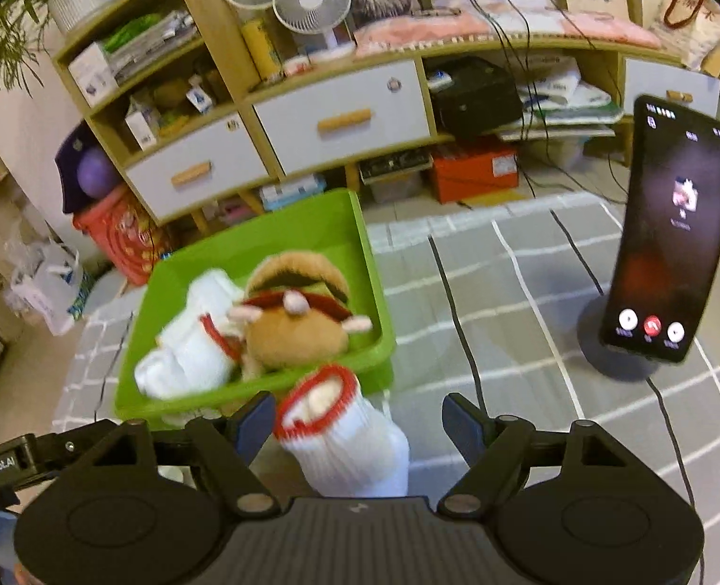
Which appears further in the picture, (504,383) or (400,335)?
(400,335)

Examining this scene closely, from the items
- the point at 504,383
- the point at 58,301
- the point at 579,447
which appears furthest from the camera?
the point at 58,301

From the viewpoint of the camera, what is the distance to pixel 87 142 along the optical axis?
72.2 cm

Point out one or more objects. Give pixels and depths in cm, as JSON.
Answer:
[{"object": "red cuff", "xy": [347, 377], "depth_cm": 18.0}, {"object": "round stand", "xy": [617, 364], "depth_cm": 21.8}, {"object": "green bin", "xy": [261, 225], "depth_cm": 37.1}, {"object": "hamburger toy", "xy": [294, 319], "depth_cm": 20.4}]

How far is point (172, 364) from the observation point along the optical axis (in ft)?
0.784

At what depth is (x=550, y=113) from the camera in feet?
2.220

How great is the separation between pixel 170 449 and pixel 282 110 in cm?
77.6

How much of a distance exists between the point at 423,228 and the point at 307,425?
26.8 cm

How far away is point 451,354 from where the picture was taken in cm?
26.9

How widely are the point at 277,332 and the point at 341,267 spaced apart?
17.5 centimetres

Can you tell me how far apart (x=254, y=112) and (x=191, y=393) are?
2.185ft

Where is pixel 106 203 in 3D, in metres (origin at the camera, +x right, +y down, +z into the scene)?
(-0.766, -0.285, 0.846)

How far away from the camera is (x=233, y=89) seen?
0.652 meters

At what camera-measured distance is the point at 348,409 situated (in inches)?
6.61

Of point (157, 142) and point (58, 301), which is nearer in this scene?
point (157, 142)

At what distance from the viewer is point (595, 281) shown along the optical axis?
272 mm

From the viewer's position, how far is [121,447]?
0.066 metres

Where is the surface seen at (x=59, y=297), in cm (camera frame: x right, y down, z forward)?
(-119.2, -0.5, 102.6)
